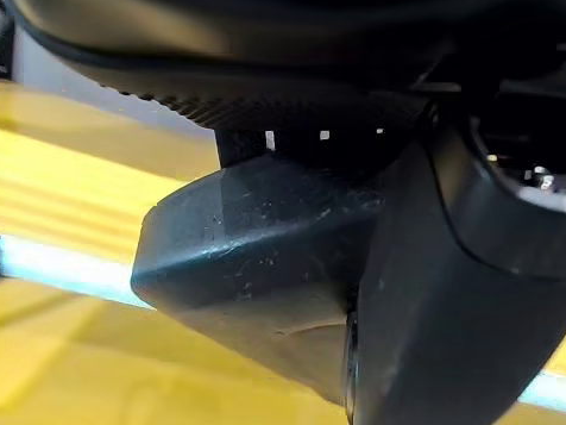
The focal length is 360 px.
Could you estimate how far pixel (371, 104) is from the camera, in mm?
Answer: Close to 63mm.
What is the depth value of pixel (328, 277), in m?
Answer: 0.084m, roughly.
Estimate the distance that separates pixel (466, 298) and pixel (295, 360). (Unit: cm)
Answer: Best guess: 6.2cm.
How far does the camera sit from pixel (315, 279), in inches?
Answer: Looks like 3.3in.
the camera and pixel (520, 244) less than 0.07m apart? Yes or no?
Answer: yes
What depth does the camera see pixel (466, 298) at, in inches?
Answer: 2.4in.
